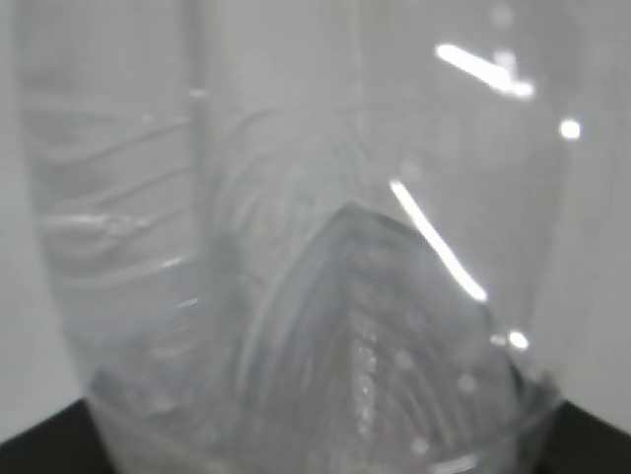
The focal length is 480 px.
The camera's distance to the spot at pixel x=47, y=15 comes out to 307 millimeters.
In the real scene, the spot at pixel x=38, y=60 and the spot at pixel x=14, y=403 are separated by 210 millimeters, point to point.
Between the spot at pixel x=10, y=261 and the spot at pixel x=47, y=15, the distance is 155 millimeters.
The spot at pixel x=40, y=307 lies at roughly 313 millimeters from the camera.
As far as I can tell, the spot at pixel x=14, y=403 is 296 millimeters from the camera.
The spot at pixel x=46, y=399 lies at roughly 323 millimeters from the camera.
